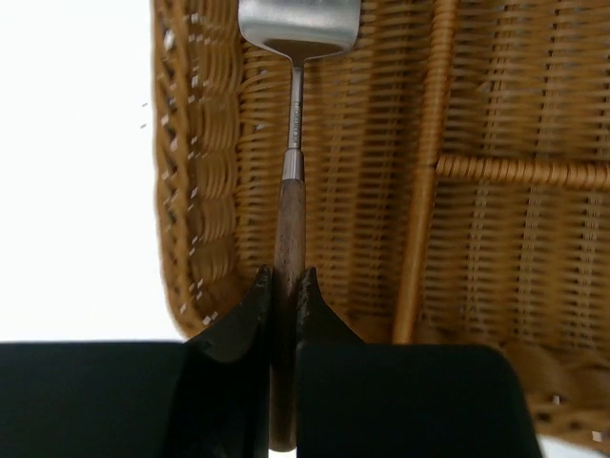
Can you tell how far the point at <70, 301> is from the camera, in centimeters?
29.6
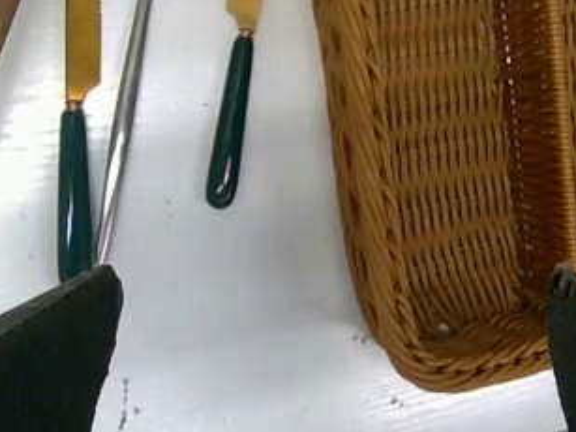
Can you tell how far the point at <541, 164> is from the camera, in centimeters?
36.2
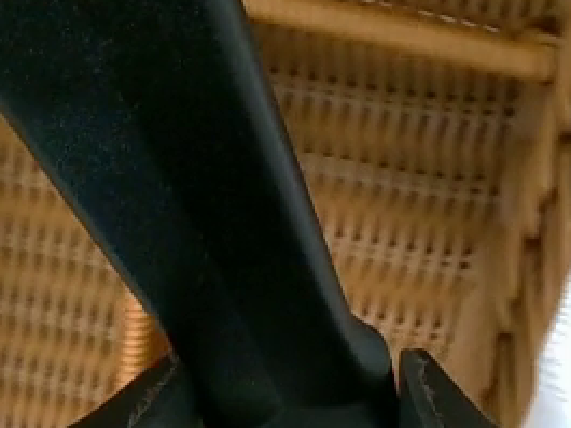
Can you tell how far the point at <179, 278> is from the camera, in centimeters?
11.6
